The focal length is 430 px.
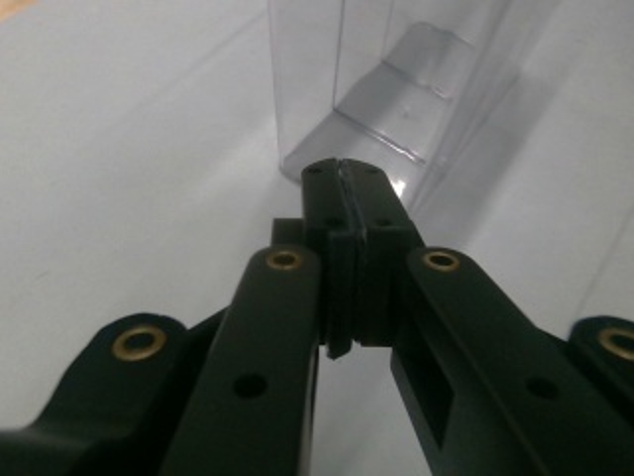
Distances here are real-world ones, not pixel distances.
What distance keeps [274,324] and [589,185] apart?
175mm

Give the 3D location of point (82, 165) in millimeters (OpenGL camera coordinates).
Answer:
(-101, 31, -183)

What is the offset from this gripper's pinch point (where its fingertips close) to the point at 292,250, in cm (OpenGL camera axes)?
(-0.8, -0.7, 2.3)

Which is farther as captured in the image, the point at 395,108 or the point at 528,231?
the point at 395,108

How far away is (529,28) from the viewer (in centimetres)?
23.4

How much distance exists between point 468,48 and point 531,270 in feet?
0.411

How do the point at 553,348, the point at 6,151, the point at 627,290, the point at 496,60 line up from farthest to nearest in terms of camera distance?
the point at 496,60 → the point at 6,151 → the point at 627,290 → the point at 553,348

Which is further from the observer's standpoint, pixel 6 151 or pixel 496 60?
pixel 496 60

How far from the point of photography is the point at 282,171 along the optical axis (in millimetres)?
184

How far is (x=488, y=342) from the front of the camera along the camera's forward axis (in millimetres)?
62

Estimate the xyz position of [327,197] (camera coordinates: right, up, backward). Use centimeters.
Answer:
(0.3, 1.0, -10.4)

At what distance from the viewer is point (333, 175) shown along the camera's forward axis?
4.62 inches

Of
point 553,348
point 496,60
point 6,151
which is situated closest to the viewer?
point 553,348

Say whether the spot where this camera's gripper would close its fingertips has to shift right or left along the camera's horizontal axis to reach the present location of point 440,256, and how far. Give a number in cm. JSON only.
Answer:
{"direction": "right", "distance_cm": 2.1}

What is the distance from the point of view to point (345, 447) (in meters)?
0.135

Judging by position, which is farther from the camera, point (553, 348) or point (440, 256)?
point (440, 256)

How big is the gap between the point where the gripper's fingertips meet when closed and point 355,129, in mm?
99

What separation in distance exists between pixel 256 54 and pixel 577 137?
0.160 metres

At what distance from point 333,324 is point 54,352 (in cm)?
11.0

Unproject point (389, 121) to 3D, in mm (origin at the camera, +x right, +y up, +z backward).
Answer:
(33, 53, -198)

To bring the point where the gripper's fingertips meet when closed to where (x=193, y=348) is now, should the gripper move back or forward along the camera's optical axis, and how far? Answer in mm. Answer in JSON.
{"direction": "back", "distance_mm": 42}

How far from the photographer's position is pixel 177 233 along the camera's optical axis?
0.169 metres

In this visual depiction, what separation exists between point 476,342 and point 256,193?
13.1 cm

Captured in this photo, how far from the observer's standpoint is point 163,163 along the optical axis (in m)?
0.185

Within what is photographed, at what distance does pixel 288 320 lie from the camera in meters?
0.067

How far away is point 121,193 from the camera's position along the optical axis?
0.579ft
